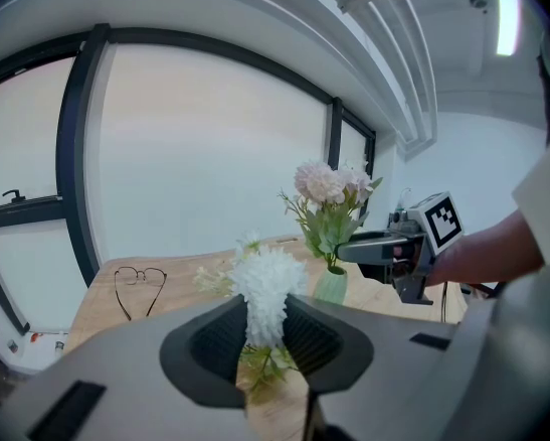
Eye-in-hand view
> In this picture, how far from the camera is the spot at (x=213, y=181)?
About 77.4 cm.
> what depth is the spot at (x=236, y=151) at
About 80.3 cm.
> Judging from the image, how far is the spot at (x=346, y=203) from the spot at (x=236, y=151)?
About 77.5 cm.
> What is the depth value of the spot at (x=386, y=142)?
About 150.9 cm.
